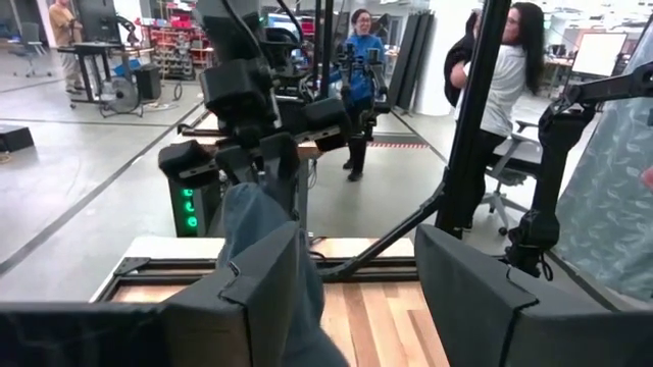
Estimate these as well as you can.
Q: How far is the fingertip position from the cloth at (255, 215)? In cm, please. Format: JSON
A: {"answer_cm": 17.7}
